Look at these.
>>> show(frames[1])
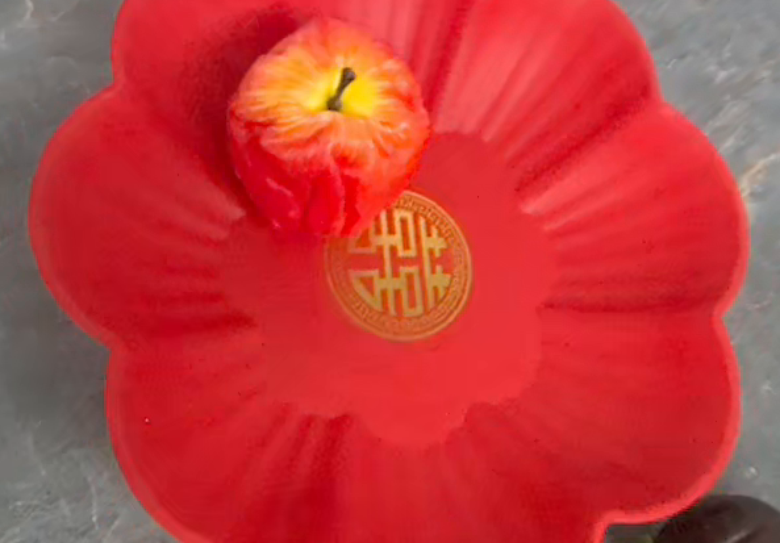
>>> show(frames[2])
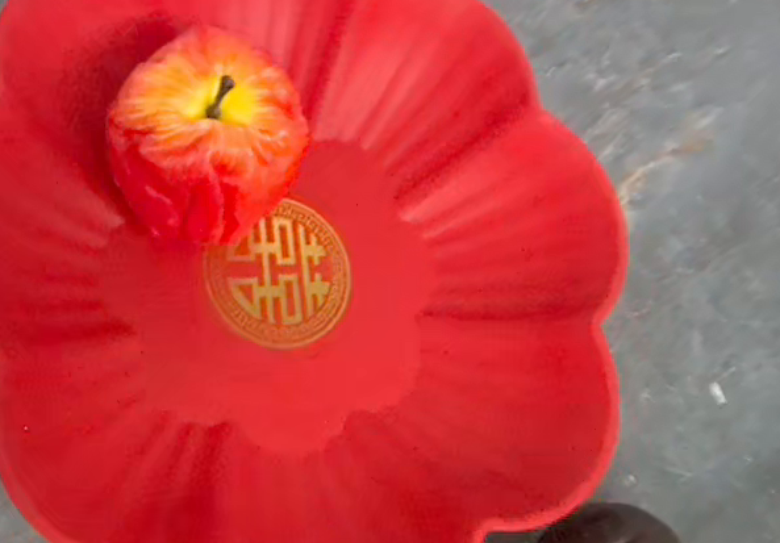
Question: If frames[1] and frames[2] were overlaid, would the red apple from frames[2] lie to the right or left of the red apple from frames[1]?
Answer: left

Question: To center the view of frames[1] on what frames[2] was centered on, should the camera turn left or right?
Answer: right

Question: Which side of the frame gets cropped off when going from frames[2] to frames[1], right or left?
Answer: right

